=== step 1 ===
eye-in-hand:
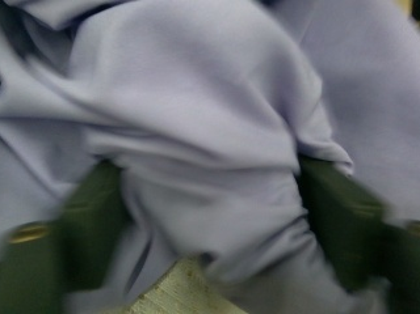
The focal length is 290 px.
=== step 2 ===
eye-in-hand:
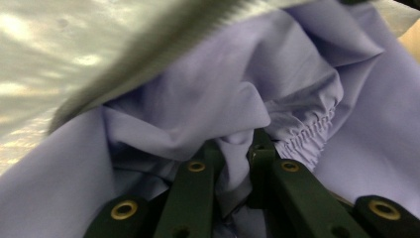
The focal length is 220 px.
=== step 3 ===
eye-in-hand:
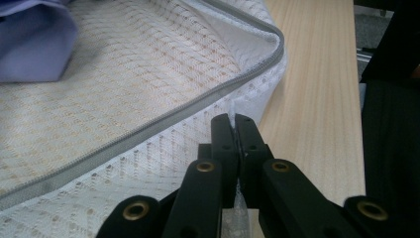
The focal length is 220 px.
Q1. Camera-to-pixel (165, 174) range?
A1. 4.7 inches

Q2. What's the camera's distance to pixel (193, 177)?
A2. 2.6 inches

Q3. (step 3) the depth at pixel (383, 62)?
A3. 14.7 inches

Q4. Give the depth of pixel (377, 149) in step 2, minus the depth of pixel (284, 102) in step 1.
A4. 3.3 inches

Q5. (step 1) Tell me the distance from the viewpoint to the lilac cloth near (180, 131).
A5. 2.9 inches

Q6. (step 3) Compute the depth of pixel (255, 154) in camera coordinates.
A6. 3.0 inches

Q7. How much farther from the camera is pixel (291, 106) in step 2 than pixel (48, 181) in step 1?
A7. 1.7 inches

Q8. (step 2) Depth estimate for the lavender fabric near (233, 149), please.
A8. 3.2 inches

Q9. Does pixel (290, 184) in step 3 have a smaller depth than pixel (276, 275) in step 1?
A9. Yes

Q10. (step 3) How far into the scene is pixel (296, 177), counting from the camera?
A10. 2.5 inches

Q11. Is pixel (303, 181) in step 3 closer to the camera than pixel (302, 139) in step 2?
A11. Yes

